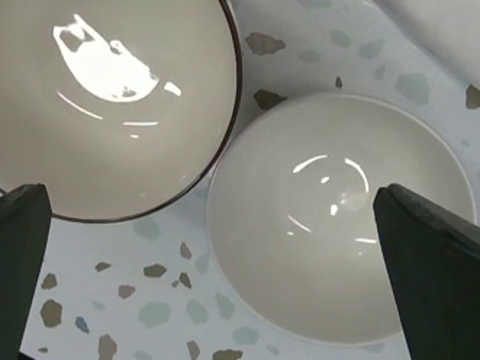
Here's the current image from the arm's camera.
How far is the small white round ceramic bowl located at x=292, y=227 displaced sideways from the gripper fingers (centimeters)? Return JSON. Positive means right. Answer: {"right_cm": 4.5}
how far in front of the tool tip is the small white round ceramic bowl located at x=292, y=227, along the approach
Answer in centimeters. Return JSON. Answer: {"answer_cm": 8.1}
